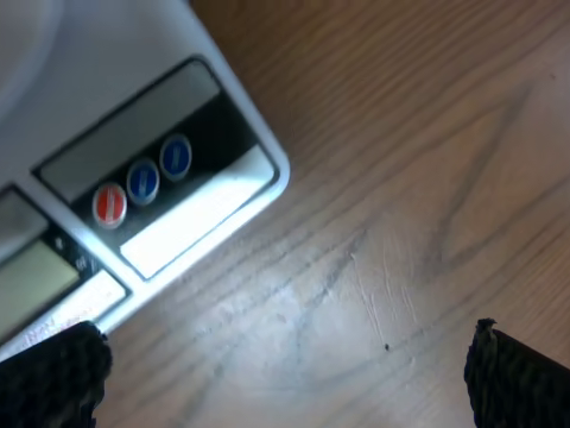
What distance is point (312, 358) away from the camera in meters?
0.197

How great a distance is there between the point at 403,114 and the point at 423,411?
0.173 metres

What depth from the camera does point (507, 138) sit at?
205 mm

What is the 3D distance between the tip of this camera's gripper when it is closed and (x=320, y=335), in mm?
106

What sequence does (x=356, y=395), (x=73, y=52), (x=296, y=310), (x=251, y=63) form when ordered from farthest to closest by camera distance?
(x=356, y=395), (x=296, y=310), (x=251, y=63), (x=73, y=52)

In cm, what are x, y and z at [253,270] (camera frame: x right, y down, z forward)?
(-1.4, 2.6, 17.8)

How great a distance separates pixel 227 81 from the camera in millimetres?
138

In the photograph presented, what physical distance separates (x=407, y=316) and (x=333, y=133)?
10.9 cm

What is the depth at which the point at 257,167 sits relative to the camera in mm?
151

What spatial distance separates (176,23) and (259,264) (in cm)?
10.3

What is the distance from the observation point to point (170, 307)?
0.170m

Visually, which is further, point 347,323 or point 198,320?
point 347,323

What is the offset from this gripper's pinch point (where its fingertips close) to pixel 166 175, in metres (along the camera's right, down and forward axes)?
(-0.043, -0.048, 0.044)

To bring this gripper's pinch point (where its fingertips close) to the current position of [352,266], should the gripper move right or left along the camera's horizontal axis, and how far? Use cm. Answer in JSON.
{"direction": "right", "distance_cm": 3.3}

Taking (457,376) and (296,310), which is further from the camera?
(457,376)

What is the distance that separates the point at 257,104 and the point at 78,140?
7.0 centimetres

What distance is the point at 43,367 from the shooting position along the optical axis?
7.5 centimetres

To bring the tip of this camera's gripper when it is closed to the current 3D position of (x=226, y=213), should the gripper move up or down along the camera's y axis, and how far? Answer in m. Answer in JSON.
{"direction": "up", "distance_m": 0.034}

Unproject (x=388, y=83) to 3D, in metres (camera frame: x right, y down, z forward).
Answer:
(0.048, -0.061, 0.179)

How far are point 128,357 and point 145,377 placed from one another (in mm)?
13

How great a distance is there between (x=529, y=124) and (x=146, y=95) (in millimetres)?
196

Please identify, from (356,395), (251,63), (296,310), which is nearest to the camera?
(251,63)

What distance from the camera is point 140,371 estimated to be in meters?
0.172

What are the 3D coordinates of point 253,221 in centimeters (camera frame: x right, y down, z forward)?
(-1.4, 0.3, 17.3)

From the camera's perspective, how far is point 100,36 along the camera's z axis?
0.397 ft

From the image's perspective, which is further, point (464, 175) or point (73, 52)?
point (464, 175)

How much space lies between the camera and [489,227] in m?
0.214
